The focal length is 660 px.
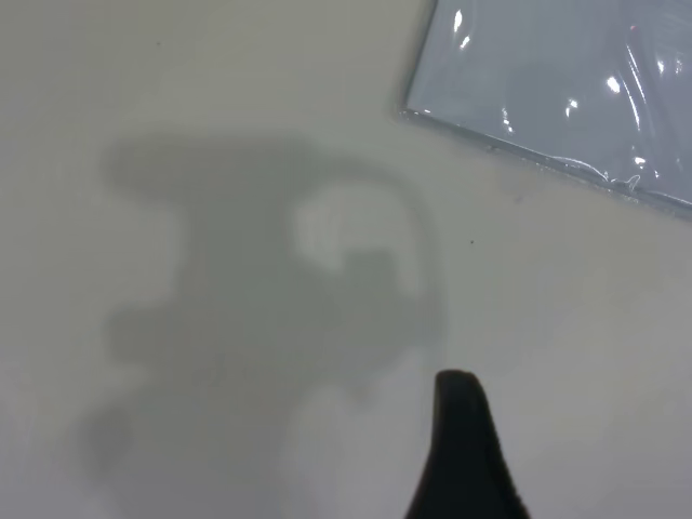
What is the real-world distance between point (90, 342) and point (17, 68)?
12.6 cm

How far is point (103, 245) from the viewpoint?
1.008ft

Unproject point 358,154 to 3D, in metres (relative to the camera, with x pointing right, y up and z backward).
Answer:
(0.002, 0.055, -0.323)

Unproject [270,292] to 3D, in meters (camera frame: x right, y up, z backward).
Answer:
(-0.040, -0.012, -0.322)

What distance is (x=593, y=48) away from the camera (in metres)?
0.34

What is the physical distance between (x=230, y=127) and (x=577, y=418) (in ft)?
0.76

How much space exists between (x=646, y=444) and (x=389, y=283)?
16.7 cm

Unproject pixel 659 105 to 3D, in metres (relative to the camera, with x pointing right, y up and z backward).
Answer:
(0.157, 0.083, -0.344)

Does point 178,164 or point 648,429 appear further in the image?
point 648,429

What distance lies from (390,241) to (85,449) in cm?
17.5

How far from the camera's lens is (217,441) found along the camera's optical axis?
1.061ft

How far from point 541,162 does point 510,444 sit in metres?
0.15

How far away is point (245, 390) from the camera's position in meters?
0.32

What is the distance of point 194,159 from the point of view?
311 millimetres

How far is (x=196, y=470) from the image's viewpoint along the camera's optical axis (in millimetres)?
323

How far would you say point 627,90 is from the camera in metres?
0.34

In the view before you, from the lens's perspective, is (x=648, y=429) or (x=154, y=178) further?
(x=648, y=429)

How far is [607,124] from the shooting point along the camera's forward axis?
1.117 ft

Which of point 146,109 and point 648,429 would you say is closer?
point 146,109

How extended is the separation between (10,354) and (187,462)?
9.5cm

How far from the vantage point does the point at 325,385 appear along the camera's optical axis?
0.33 meters
